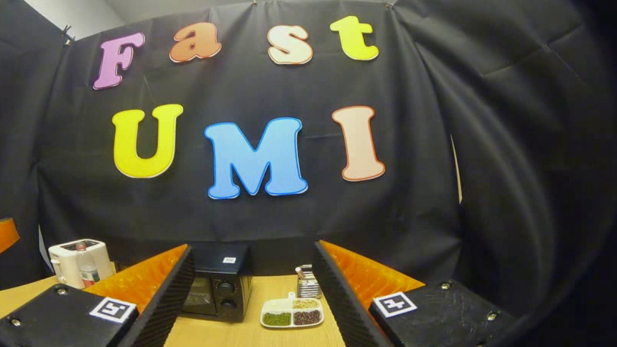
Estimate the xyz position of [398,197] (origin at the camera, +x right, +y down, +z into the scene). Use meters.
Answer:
(0.359, 0.111, 0.922)

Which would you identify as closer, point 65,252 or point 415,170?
point 65,252

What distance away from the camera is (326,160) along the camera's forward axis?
884 millimetres

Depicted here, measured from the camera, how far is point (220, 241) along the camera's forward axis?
803mm

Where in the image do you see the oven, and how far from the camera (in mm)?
(220, 288), 469 mm

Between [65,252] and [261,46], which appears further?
[261,46]

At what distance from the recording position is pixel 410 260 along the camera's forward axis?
89.3 centimetres

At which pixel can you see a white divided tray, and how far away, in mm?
(292,316), 528 mm

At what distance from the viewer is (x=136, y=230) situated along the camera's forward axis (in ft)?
2.49

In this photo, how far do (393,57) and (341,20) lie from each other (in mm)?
341

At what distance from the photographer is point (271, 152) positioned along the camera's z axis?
2.787ft

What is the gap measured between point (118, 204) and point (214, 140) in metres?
0.50

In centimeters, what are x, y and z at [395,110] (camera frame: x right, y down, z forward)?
(37.5, -27.7, 95.2)

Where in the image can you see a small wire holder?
(306, 281)

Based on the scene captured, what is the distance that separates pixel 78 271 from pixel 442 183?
1293 mm

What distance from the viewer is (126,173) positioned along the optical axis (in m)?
0.77

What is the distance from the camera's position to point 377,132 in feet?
3.05

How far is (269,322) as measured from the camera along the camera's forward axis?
0.50 meters

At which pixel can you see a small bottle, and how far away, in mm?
(88, 274), 417 mm

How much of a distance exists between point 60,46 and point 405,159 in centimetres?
211.7
